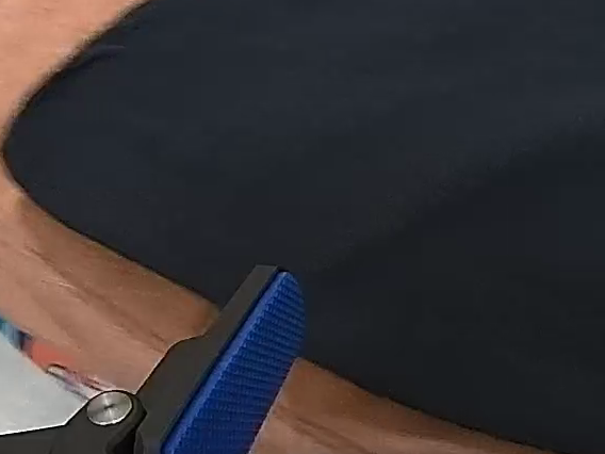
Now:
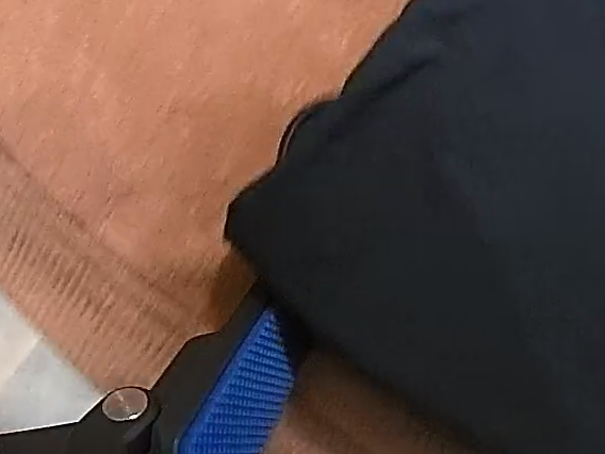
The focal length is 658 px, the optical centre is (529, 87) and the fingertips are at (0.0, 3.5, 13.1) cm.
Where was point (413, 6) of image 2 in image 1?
[127, 28]
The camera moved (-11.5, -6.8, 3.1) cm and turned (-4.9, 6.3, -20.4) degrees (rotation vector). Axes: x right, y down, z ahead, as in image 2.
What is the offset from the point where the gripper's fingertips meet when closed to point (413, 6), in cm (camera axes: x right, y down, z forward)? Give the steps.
Same point in image 1: (127, 28)
Lens distortion: too large to triangulate
Depth by eye ≈ 14.4 cm
Right of the camera = (x − centre x) × depth / focal length = (413 − 529) × 14.4 / 658 = -2.5 cm
Down from the camera = (y − centre y) × depth / focal length = (6 − 87) × 14.4 / 658 = -1.8 cm
From the fingertips = (right, down, depth) − fingertips = (-2.5, -1.8, 14.4) − (0.0, 3.5, 13.1) = (-2.5, -5.3, 1.3) cm
Between the fingers? no
